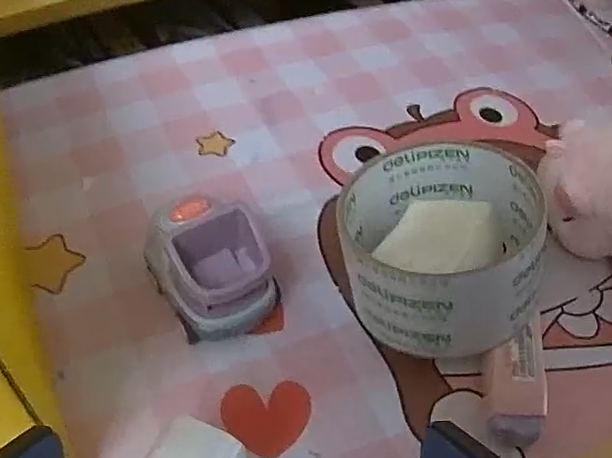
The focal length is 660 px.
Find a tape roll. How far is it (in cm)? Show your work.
Pixel: (428, 316)
Edges: (342, 250), (543, 250)
Apparent span = 543 - 342 = 201 px
Actual span ~ 7.4 cm
Depth = focal length * actual span / apparent span = 660 * 7.4 / 201 = 24.3 cm
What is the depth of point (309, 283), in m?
0.289
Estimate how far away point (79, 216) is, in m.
0.319
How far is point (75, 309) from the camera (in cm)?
28.3
